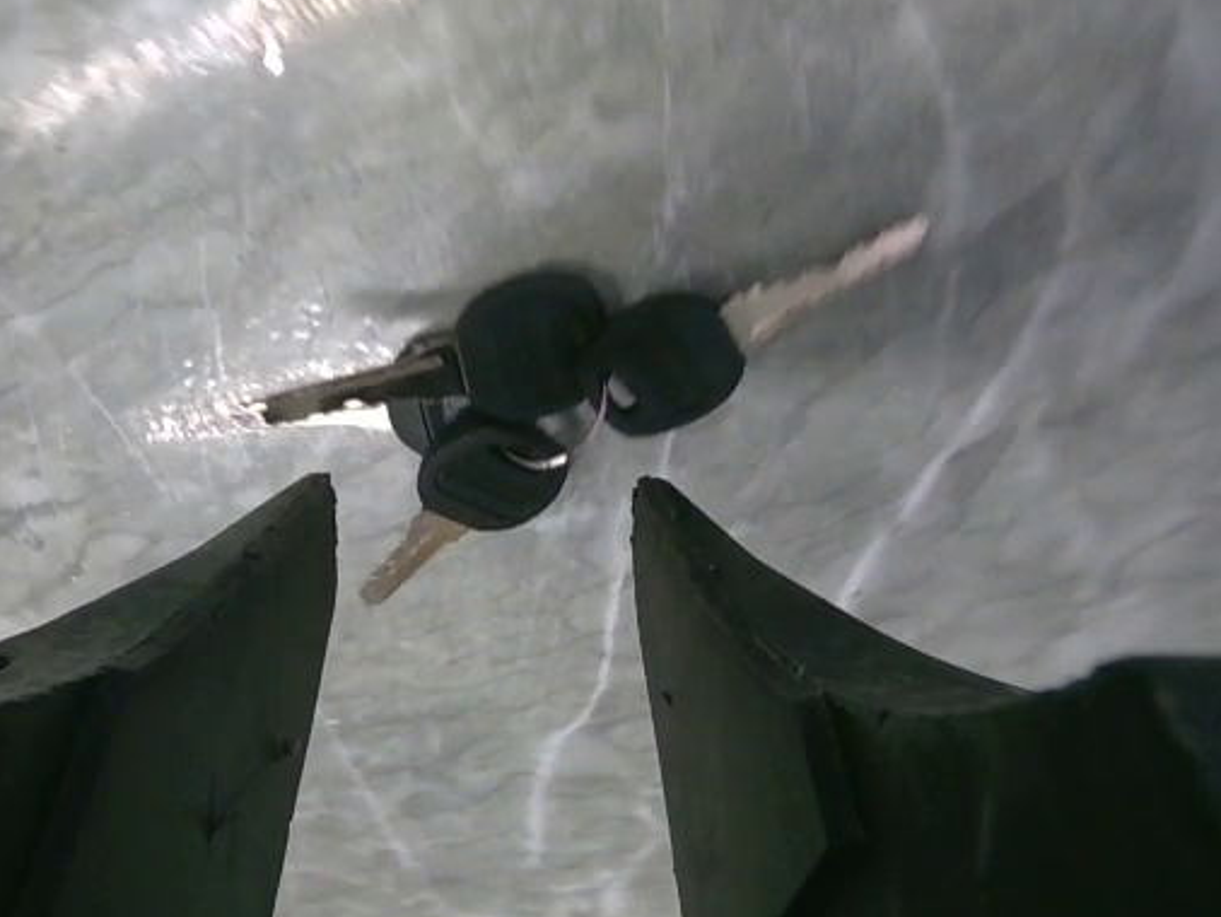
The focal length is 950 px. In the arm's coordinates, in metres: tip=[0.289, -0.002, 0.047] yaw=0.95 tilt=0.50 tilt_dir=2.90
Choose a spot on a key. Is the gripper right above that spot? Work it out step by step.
Key: at (493, 471)
Where the gripper would land: (516, 423)
Error right in the picture: about -0.005 m
Error up in the picture: about -0.012 m
Picture right, in the arm's axes = (cos(yaw), sin(yaw)) = (cos(0.95), sin(0.95)) = (0.582, 0.813)
Picture up, in the arm's axes = (-sin(yaw), cos(yaw)) = (-0.813, 0.582)
Move = error right * picture right + error up * picture up = -0.005 * (0.582, 0.813) + (-0.012) * (-0.813, 0.582) = (0.007, -0.011) m
New position = tip + move = (0.289, -0.002) + (0.007, -0.011) = (0.296, -0.013) m
Length of the move = sqrt(0.007^2 + (-0.011)^2) = 0.013 m
Lined up (within 0.02 m)? 0.013 < 0.02, so yes
